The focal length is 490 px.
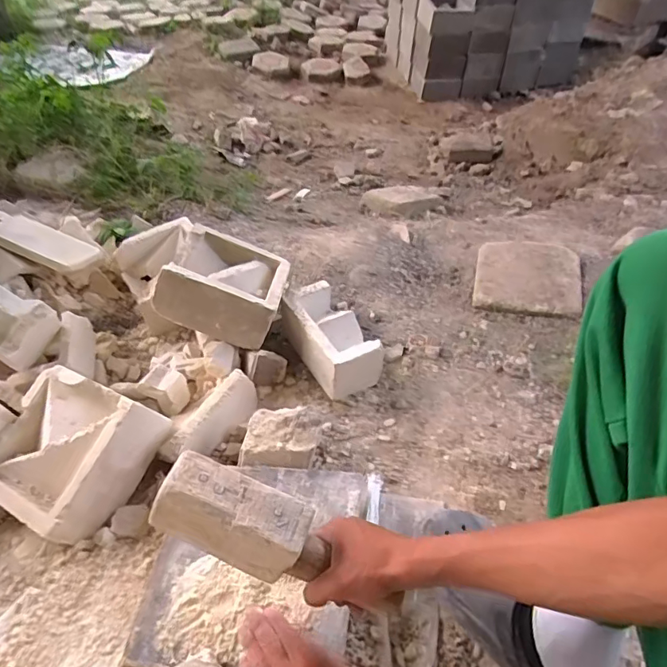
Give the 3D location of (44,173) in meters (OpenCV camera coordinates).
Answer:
(-0.758, -0.421, 1.281)

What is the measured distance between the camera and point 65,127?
1.412 meters

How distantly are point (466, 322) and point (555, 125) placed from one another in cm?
110.4

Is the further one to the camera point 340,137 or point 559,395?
point 340,137

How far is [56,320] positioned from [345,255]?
0.588 m

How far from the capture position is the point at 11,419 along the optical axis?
2.352 ft

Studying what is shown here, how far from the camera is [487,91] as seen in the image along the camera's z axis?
2485 mm

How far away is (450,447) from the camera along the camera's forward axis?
2.548 feet

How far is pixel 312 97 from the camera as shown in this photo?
2310 mm

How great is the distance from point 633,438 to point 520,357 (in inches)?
20.37

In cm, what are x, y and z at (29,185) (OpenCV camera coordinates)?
(-79.5, -38.8, 127.4)

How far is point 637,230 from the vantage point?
1109mm

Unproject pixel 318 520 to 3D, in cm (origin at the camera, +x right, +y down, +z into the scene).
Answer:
(-1.9, 23.9, 62.2)

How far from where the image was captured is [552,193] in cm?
157.9

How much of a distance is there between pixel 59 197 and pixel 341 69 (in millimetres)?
1655

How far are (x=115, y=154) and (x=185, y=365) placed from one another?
0.822 m

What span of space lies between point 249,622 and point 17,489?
0.398 m

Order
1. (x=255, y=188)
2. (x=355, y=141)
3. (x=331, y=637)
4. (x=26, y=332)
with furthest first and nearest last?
(x=355, y=141), (x=255, y=188), (x=26, y=332), (x=331, y=637)

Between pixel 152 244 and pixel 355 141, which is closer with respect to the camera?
pixel 152 244

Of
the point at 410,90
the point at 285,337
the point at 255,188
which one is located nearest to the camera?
the point at 285,337

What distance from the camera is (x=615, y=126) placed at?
1.528 meters

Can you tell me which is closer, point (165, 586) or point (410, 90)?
point (165, 586)

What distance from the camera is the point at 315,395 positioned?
0.869 meters
